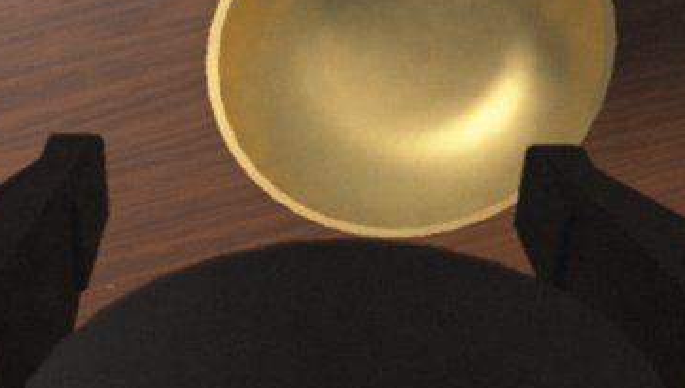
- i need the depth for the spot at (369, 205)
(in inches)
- I'd say 11.3 in.
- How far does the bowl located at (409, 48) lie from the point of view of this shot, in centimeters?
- I'd estimate 27.2 cm.
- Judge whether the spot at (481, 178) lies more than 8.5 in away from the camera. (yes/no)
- Yes.
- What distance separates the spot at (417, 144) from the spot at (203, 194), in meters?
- Straight line: 0.073 m.
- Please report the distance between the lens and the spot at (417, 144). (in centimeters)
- It's 28.9 cm away.
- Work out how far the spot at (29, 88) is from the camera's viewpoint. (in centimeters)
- I'd say 27.2 cm.
